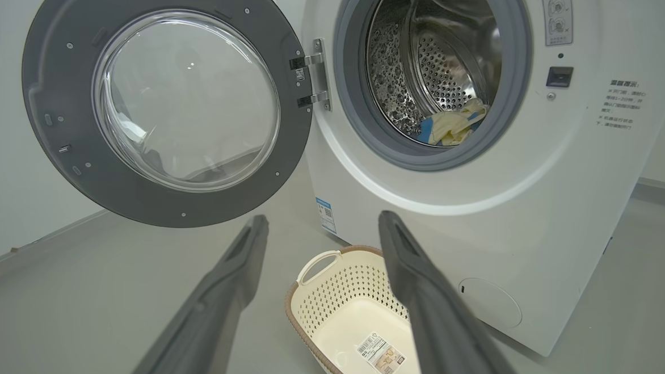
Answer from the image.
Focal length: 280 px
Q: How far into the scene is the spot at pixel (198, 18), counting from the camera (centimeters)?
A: That's 39.7 centimeters.
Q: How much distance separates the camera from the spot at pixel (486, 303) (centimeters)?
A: Somewhere near 49.8 centimeters.
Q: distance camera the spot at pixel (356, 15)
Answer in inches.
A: Roughly 18.0 inches from the viewpoint.
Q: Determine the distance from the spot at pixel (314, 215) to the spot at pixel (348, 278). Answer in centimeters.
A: approx 36.8 centimeters
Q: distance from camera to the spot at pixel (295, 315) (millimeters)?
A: 506 millimeters or so.
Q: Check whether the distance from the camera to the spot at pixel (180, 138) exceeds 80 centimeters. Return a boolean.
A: False
